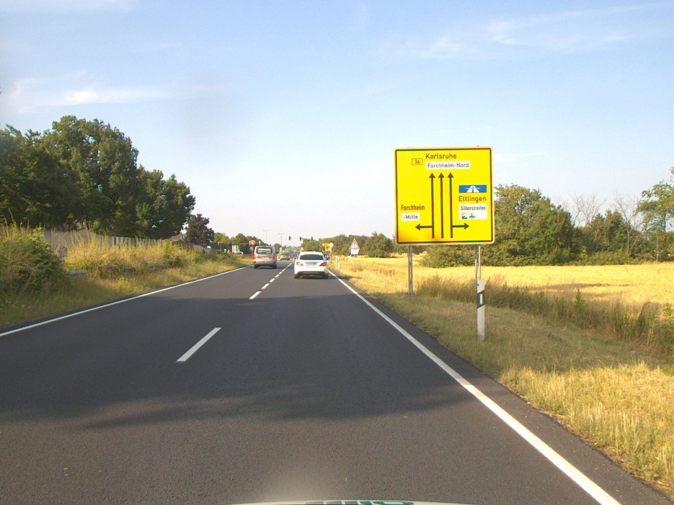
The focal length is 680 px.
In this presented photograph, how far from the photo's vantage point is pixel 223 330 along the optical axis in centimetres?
1269

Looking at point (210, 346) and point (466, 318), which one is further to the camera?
point (466, 318)

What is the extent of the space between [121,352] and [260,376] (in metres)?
2.85

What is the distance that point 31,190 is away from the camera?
60711 mm

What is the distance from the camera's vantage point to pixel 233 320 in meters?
14.4

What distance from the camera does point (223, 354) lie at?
32.2ft

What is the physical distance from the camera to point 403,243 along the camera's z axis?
23.9 meters

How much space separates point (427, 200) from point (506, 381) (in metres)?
16.1

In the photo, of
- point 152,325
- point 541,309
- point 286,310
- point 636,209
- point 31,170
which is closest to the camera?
point 152,325

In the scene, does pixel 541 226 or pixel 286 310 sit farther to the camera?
pixel 541 226

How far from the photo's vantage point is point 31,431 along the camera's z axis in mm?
5620

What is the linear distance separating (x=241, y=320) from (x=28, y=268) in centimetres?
744

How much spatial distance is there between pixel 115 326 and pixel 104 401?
262 inches

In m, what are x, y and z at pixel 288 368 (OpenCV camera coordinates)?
(-0.64, 1.44, 8.87)

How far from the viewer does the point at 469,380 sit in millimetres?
8131

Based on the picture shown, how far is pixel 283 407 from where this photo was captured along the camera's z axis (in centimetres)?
668

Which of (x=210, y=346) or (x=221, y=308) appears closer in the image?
(x=210, y=346)

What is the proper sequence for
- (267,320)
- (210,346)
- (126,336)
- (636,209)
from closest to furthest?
(210,346) → (126,336) → (267,320) → (636,209)

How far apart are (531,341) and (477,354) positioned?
236 cm

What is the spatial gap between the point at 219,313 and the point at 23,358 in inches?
271

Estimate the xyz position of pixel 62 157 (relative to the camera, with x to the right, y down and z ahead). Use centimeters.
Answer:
(-3232, -1069, 7926)

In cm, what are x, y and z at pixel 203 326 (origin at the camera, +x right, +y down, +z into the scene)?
(-267, 141, 1350)

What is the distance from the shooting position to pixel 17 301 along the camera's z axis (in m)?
15.8
